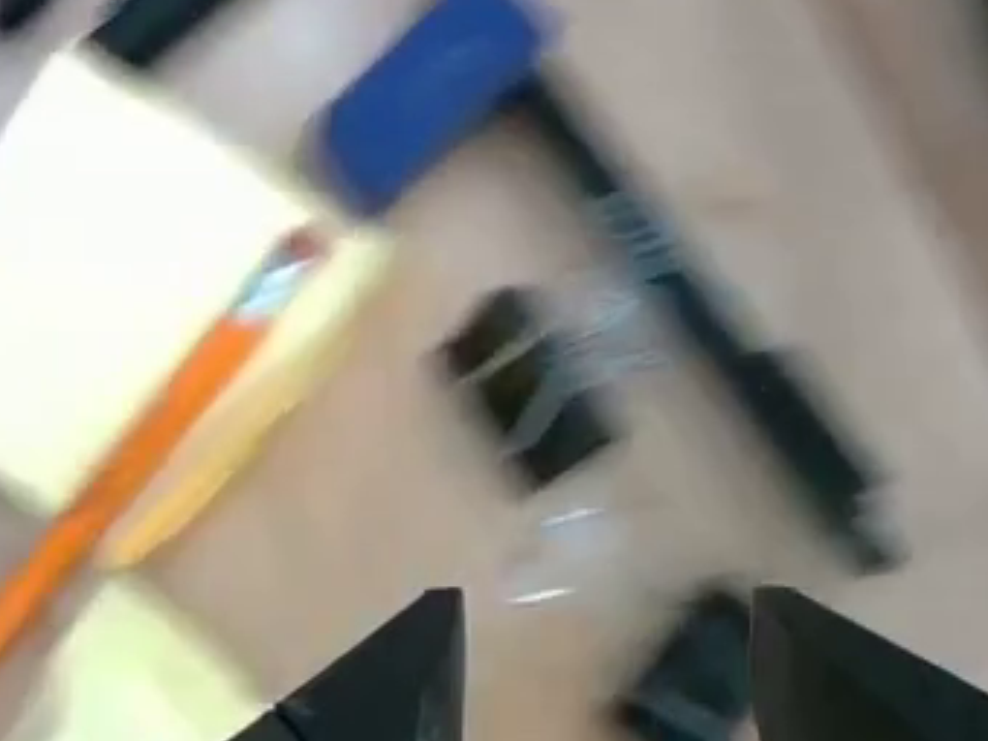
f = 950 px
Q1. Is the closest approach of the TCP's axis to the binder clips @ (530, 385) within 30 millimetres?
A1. Yes

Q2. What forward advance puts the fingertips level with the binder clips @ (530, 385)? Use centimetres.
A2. 6.8 centimetres

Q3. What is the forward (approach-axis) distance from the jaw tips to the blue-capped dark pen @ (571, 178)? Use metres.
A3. 0.089 metres

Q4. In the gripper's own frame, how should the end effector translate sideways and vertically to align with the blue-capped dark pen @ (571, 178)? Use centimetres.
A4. 0.4 centimetres to the left, 4.6 centimetres up

